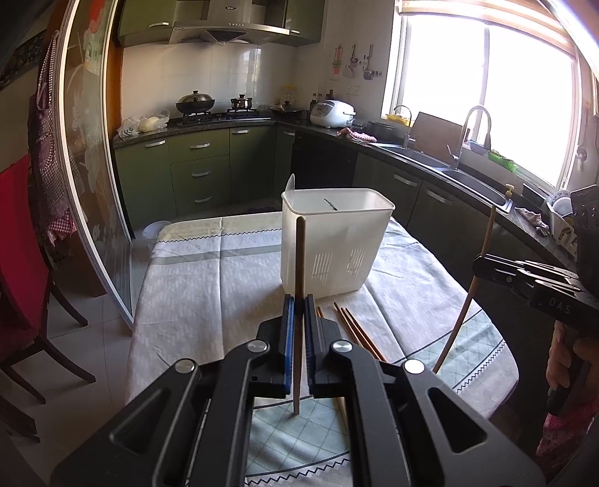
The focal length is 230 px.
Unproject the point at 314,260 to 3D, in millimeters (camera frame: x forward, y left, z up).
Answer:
(294, -21, -19)

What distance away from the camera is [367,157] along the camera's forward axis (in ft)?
3.552

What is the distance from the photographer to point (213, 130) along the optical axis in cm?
144.5

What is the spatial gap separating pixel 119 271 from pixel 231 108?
5.198 ft

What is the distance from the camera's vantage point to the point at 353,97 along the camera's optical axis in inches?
63.13

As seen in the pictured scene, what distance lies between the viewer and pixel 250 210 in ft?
6.401

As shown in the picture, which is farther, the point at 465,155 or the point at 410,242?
the point at 465,155

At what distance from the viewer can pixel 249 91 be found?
1.847m

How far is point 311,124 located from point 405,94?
2.589 feet

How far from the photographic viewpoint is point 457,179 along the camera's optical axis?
998 mm

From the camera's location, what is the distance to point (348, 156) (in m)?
1.190

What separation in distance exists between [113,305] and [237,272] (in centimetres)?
121.7

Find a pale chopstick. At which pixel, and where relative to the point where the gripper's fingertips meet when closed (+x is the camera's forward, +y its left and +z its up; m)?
(299, 262), offset (-0.009, -0.001, 0.026)

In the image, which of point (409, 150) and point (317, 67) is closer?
point (409, 150)

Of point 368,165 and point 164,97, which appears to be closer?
point 368,165

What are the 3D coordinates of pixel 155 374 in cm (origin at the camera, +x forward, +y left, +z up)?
(21.7, 18.0, -16.3)

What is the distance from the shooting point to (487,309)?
0.705 metres

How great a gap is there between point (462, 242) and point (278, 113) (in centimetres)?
175.4
